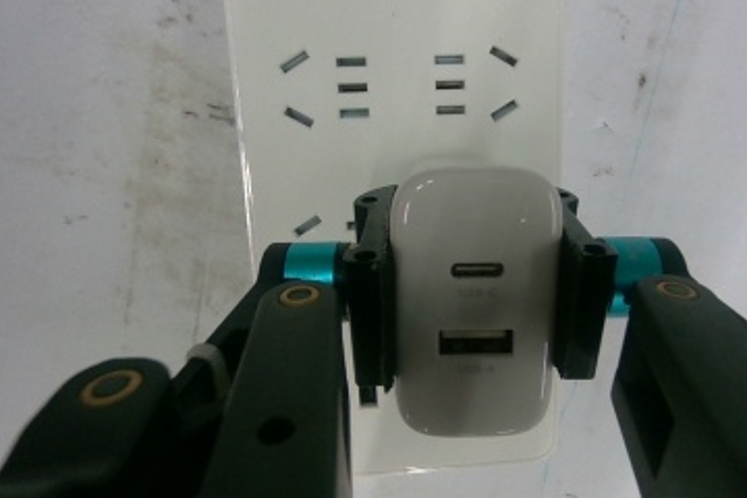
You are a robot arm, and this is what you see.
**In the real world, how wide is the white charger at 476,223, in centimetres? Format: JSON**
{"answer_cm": 3.3}

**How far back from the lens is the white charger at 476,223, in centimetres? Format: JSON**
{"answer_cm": 9.1}

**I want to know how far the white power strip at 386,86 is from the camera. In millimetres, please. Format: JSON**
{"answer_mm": 116}

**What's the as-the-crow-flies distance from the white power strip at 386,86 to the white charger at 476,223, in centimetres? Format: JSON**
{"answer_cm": 4.9}

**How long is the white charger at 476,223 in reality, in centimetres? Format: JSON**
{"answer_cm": 5.8}

